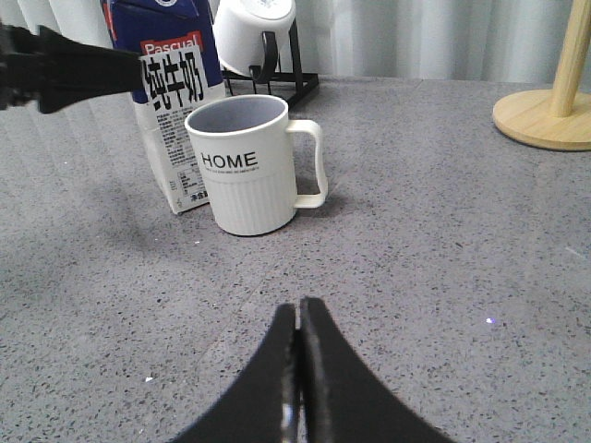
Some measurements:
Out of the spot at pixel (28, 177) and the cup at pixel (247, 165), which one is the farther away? spot at pixel (28, 177)
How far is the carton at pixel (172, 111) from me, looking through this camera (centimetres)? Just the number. 37
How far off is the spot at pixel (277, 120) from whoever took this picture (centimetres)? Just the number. 33
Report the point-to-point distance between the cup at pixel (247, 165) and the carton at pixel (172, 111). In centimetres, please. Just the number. 9
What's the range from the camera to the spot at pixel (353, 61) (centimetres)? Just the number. 70
